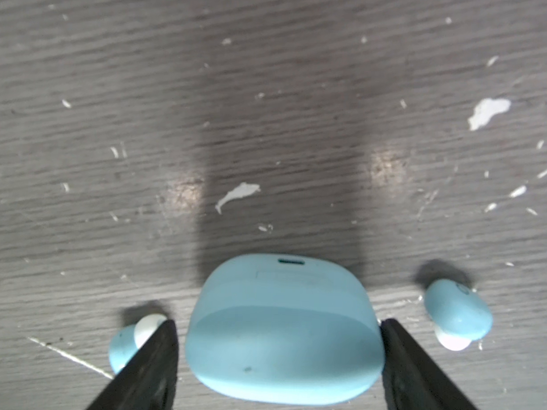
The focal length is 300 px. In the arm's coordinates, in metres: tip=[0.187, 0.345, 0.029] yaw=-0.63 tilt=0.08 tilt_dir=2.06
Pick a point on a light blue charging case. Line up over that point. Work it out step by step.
Light blue charging case: pixel (283, 336)
Going straight down, the gripper lands at: (278, 334)
Gap right in the image ≈ 0.002 m
Gap up in the image ≈ 0.008 m
Image right, in the arm's axes = (cos(yaw), sin(yaw)) = (cos(-0.63), sin(-0.63)) = (0.808, -0.589)
Image up, in the arm's axes = (-sin(yaw), cos(yaw)) = (0.589, 0.808)
Move = gap right × image right + gap up × image up = 0.002 × (0.808, -0.589) + 0.008 × (0.589, 0.808) = (0.006, 0.005) m
Target = tip + move = (0.187, 0.345) + (0.006, 0.005) = (0.193, 0.350) m
Length of the move = √(0.006² + 0.005²) = 0.008 m
Lined up before moving (within 0.02 m)? 0.008 < 0.02, so yes
